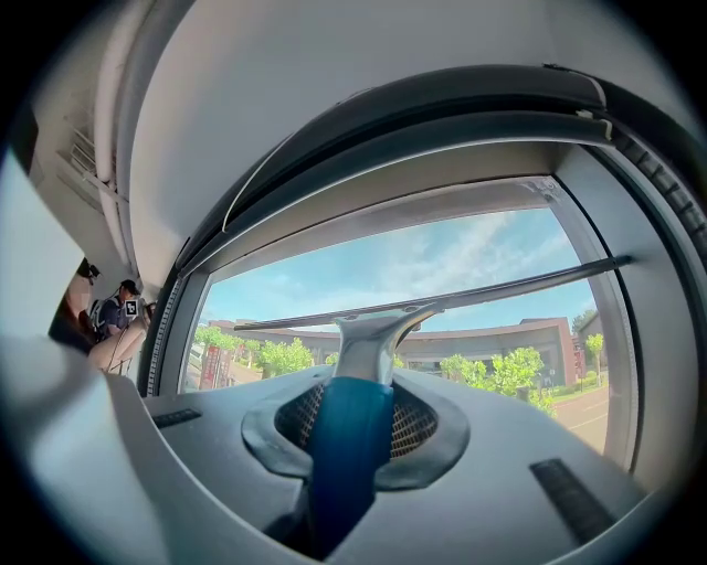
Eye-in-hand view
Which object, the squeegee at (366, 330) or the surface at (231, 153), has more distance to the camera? the surface at (231, 153)
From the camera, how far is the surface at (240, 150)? approx. 18.0 centimeters
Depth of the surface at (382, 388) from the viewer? approx. 7.5 centimeters
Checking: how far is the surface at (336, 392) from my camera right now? approx. 7.2 centimeters
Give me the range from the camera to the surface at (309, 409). approx. 7.0 centimeters
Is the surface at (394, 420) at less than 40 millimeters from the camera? no
